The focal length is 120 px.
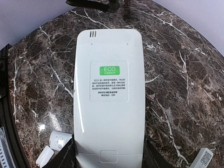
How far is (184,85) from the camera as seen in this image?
269mm

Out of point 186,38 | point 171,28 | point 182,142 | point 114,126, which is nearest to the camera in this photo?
point 114,126

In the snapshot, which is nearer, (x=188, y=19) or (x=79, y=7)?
(x=188, y=19)

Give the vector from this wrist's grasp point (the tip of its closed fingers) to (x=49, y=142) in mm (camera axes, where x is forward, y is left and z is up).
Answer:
(131, 133, -79)

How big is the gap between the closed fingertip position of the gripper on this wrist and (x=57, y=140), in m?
0.181

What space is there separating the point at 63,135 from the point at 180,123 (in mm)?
262

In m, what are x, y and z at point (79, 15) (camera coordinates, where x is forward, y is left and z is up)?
(0.434, 0.119, 0.288)

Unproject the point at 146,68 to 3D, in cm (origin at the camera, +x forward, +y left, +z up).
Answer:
(29.9, -9.7, 4.1)

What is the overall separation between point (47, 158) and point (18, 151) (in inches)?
4.18

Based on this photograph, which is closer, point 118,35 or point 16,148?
point 118,35

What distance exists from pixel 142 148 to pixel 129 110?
3.1 cm

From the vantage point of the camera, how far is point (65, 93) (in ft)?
0.952

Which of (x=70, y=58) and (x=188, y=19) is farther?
(x=188, y=19)

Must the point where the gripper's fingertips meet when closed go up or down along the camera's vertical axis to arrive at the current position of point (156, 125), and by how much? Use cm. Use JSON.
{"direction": "down", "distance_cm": 3.7}

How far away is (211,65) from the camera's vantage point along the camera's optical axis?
11.24 inches

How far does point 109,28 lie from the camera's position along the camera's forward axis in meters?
0.377

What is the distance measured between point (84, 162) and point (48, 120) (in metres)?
0.228

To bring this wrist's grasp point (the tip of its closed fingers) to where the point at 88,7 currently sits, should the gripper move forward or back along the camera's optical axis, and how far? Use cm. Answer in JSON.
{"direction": "forward", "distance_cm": 4.3}

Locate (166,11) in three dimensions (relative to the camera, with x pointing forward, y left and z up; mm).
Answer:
(409, -252, 314)

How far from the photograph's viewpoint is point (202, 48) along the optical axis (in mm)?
314

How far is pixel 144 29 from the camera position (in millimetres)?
363

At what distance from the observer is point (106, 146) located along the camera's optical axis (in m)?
0.080

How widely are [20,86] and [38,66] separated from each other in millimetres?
89

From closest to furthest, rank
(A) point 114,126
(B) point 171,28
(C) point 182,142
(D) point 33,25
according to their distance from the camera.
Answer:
(A) point 114,126, (C) point 182,142, (B) point 171,28, (D) point 33,25

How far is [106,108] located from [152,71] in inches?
9.60

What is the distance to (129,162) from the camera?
77mm

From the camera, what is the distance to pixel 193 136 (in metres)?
0.214
